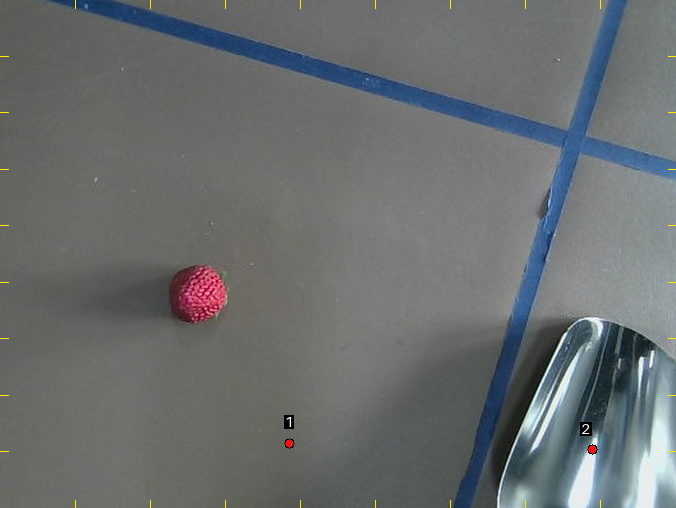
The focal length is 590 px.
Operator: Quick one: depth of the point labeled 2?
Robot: about 319 millimetres
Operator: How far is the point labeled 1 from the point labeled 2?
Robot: about 169 millimetres
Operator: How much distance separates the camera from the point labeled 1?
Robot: about 342 millimetres
